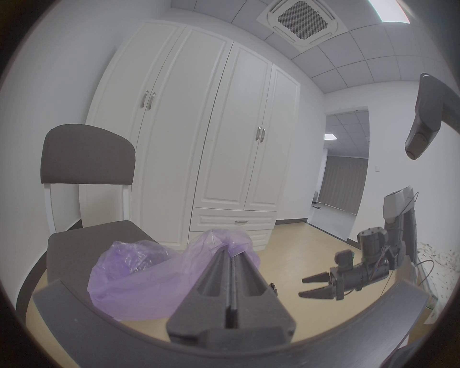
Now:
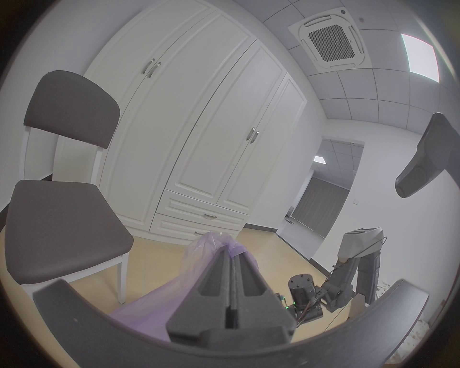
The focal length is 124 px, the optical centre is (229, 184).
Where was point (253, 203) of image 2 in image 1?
[279, 198]
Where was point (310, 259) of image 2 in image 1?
[347, 240]
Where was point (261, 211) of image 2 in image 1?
[287, 204]
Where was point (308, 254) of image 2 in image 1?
[344, 235]
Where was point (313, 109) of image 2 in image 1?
[308, 90]
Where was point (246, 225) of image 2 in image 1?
[276, 222]
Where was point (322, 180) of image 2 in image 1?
[339, 156]
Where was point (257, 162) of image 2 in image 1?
[272, 158]
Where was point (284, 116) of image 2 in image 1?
[284, 107]
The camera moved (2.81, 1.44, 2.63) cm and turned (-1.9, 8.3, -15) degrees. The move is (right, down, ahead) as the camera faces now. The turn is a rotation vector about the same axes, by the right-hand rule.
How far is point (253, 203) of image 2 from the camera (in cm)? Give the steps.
Same point in image 1: (279, 198)
Lens distortion: small
With the camera's turn undone = (279, 198) rotated by (1.9, -8.3, 15) degrees = (255, 203)
Parallax in x = 255 - 253 = 2 px, too small to triangulate
Estimated depth ≈ 114.1 cm
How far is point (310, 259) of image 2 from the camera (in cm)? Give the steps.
Same point in image 1: (347, 240)
Lens distortion: too large to triangulate
Estimated depth ≈ 174.6 cm
